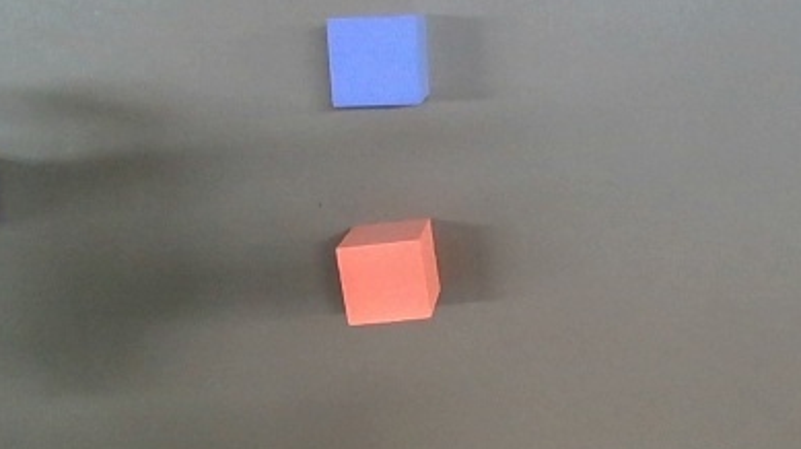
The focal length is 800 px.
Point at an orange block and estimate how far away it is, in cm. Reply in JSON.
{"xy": [386, 260], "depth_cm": 57.0}
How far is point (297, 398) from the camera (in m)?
0.672
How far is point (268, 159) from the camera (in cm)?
62.3
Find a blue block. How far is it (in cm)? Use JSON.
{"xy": [375, 52], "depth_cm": 53.9}
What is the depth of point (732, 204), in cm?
61.7
